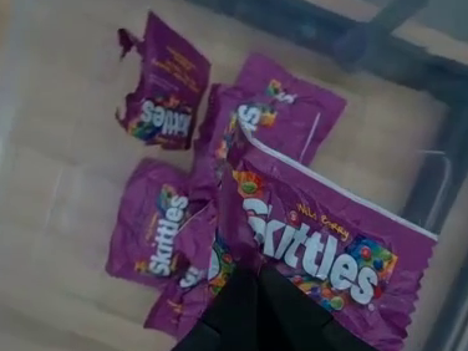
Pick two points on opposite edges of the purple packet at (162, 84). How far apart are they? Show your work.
Real size ≈ 6.5 cm
Opposite edges: (161, 146), (165, 22)
Size in pixels = √((165 - 161)² + (146 - 22)²) = 124 px
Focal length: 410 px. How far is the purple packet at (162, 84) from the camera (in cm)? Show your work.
Depth = focal length · real size / size in pixels = 410 · 6.5 / 124 = 21.5 cm
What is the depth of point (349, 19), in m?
0.249
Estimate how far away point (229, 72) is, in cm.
27.4
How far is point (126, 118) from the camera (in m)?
0.205
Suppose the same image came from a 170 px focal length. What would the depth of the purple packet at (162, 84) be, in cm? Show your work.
Depth = focal length · real size / size in pixels = 170 · 6.5 / 124 = 8.9 cm
